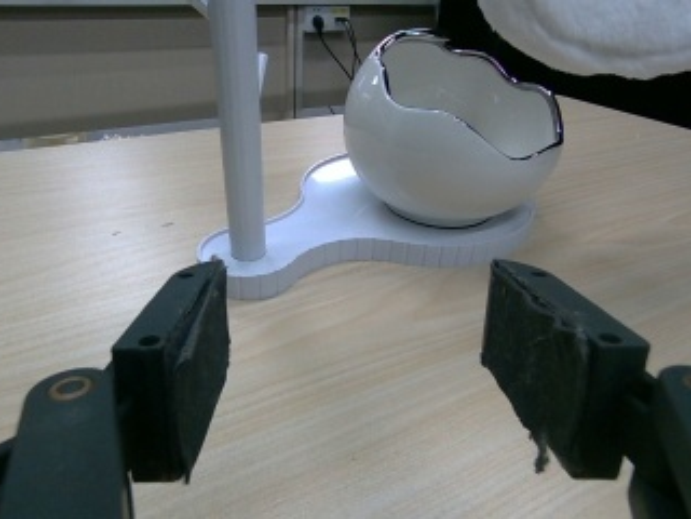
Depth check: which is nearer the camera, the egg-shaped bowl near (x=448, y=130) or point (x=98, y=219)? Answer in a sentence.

Out of the egg-shaped bowl near (x=448, y=130) and point (x=98, y=219), closest to the camera is the egg-shaped bowl near (x=448, y=130).

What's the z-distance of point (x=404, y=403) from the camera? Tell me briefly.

The camera sees point (x=404, y=403) at a depth of 195 millimetres.

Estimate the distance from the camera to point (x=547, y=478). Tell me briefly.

The camera is separated from point (x=547, y=478) by 170 millimetres.

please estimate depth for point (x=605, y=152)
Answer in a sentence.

From the viewpoint of this photo, point (x=605, y=152) is 493 millimetres away.

